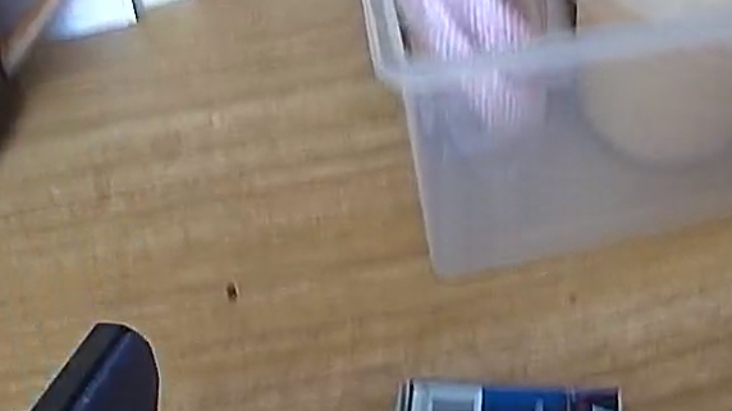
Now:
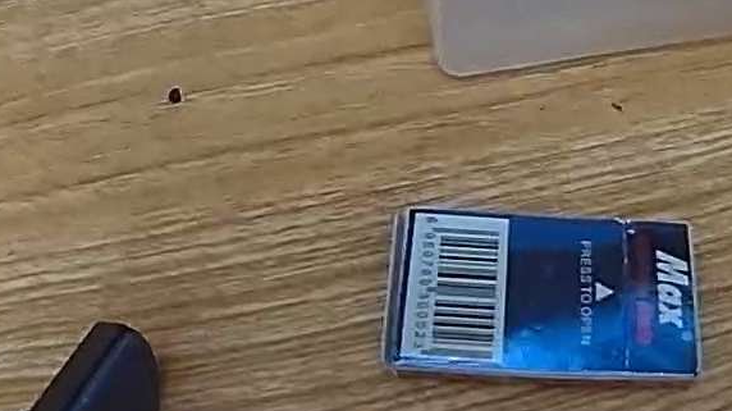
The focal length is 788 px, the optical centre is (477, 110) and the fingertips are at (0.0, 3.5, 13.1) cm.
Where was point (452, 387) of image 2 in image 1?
out of view
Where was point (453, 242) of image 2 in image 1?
[441, 406]
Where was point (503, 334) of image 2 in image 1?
out of view
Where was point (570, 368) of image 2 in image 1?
out of view
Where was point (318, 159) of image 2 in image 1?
[342, 343]
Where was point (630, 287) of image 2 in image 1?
out of view
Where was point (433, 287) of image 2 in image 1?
out of view
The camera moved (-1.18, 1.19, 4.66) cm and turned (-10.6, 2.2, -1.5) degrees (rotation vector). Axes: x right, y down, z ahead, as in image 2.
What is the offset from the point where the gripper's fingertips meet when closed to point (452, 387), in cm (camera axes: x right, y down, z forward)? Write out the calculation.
Match in image 1: out of view, so can't triangulate
Estimated depth: about 11.5 cm
Right of the camera: about -0.4 cm
Down from the camera: about 4.2 cm
From the fingertips = (right, down, depth) - fingertips = (-0.4, 4.2, 11.5) - (0.0, 3.5, 13.1) = (-0.4, 0.7, -1.6) cm
Would the fingertips close on that exact spot? yes
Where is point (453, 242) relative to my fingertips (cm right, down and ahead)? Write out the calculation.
Match in image 1: (441, 406)
Lens distortion: too large to triangulate
Estimated depth: about 12.2 cm
Right of the camera = (x - centre x) * depth / focal length = (453 - 477) * 12.2 / 788 = -0.4 cm
Down from the camera = (y - centre y) * depth / focal length = (242 - 110) * 12.2 / 788 = 2.0 cm
From the fingertips = (right, down, depth) - fingertips = (-0.4, 2.0, 12.2) - (0.0, 3.5, 13.1) = (-0.4, -1.5, -0.9) cm
Would the fingertips close on that exact spot? maybe
